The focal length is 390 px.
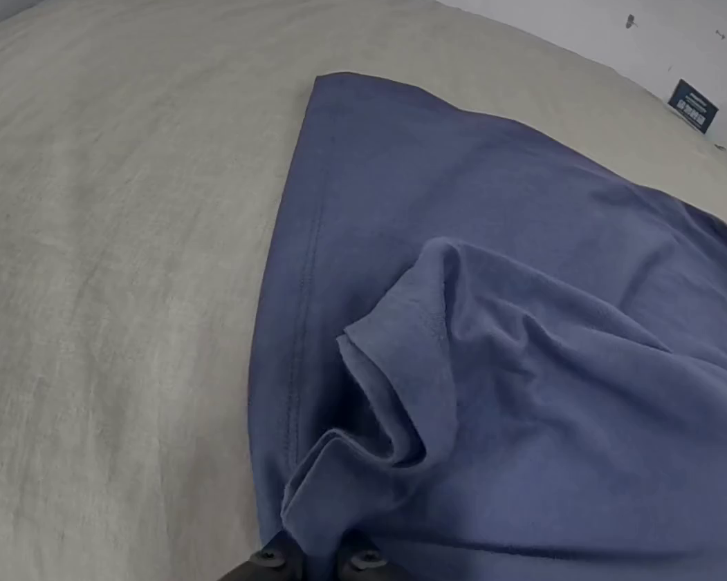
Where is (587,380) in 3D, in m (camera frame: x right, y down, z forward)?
(0.110, 0.039, 0.169)

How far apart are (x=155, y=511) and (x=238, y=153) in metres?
0.180

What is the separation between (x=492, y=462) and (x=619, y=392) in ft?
0.276

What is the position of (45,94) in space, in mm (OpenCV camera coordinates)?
(-254, -182, 233)

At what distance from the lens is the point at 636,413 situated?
6.51 inches

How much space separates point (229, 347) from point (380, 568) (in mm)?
89

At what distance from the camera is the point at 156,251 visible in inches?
5.96

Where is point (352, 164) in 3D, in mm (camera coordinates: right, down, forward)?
(-5, -71, 217)

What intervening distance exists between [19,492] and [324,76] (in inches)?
12.33

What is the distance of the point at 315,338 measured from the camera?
0.466 ft

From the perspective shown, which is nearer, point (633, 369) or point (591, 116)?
point (633, 369)

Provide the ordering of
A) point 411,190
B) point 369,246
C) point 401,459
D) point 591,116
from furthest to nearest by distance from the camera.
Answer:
point 591,116, point 411,190, point 369,246, point 401,459

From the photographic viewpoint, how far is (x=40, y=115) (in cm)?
21.2

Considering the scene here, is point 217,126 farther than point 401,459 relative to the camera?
Yes

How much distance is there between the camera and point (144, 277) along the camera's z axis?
0.468 feet

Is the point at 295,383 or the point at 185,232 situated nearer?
the point at 295,383

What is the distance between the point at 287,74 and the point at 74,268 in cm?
22.2

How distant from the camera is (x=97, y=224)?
0.510 feet

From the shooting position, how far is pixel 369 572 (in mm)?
72

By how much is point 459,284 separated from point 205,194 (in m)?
0.127

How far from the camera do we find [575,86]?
0.494 m

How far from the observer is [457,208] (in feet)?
0.703

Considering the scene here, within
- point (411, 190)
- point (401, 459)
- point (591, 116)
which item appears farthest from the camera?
point (591, 116)
